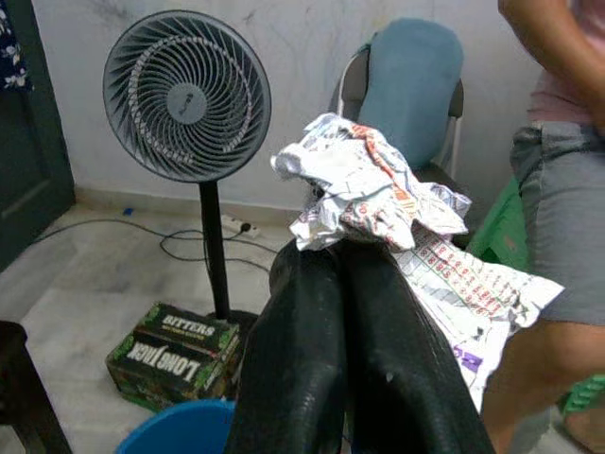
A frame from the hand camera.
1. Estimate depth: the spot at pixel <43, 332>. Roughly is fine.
953 mm.
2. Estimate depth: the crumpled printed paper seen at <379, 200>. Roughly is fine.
76 mm.
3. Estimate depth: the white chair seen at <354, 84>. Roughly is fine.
1193 mm.
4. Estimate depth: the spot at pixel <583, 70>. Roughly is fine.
639 mm.
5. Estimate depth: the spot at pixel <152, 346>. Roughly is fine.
816 mm.
